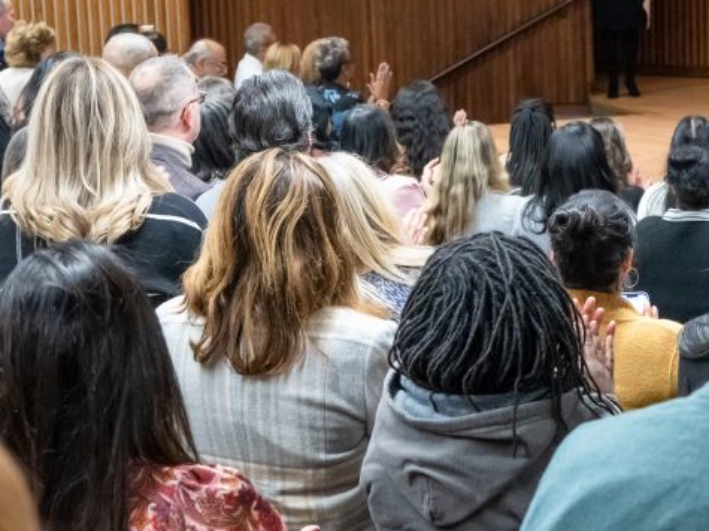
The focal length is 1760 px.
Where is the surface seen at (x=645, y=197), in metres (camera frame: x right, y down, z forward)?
(0.83, -0.19, 5.00)

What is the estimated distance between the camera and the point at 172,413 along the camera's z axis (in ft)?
6.70

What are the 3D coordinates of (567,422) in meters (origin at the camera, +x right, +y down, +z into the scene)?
(0.29, 0.21, 2.37)

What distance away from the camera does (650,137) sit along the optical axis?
10412 mm

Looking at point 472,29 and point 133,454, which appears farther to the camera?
point 472,29

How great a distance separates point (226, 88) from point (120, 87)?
7.31ft

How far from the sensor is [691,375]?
10.5 feet

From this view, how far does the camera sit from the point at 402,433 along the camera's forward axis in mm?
2415

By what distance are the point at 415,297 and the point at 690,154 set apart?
6.94 feet

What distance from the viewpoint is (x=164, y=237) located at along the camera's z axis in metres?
3.61

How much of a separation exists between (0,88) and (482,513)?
435 cm

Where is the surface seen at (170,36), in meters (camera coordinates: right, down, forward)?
(-1.17, -1.46, 11.27)

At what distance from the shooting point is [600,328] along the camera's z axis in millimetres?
3345

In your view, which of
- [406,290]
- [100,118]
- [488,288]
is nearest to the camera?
[488,288]

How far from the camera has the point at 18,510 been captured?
3.24 feet

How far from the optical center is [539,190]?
504 centimetres

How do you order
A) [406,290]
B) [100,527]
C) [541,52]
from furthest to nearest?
1. [541,52]
2. [406,290]
3. [100,527]

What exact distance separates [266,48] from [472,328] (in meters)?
6.46

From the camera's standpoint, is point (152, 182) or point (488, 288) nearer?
point (488, 288)

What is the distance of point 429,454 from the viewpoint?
237 cm

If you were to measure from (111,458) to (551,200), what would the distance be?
9.75 ft

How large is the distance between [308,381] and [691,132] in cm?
223

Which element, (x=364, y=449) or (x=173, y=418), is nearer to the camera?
(x=173, y=418)
